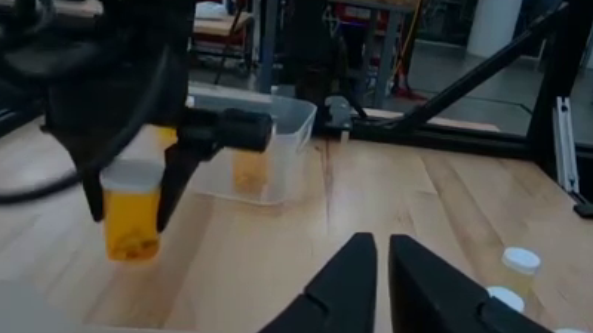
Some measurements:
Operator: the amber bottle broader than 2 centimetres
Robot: Yes
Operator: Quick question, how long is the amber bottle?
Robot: ~7.8 centimetres
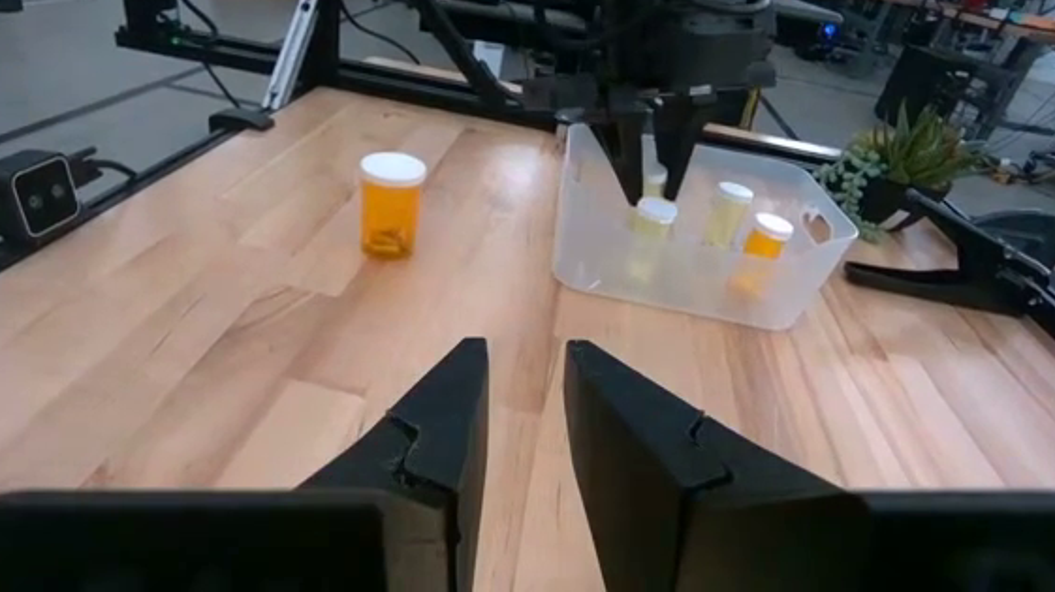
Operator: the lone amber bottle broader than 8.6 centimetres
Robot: No
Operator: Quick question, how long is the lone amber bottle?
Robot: ~7.5 centimetres
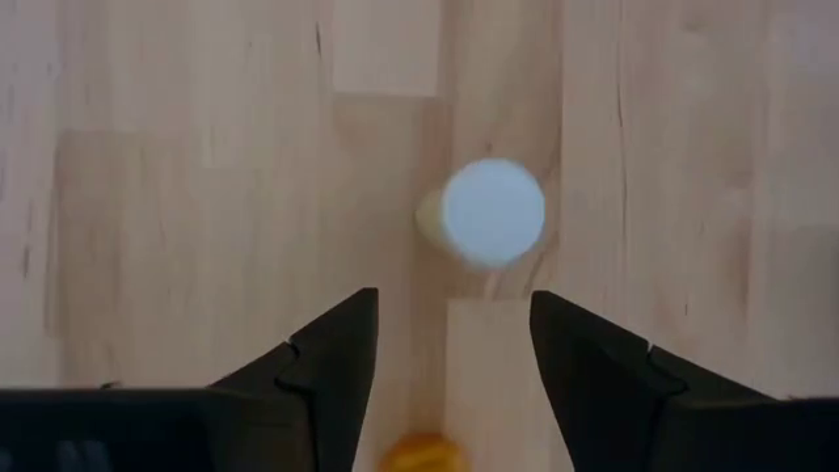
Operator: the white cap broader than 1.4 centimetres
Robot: Yes
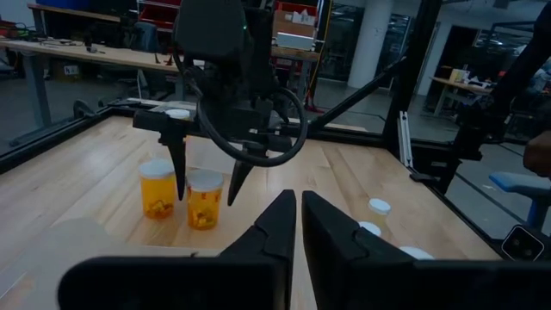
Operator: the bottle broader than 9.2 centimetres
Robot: No
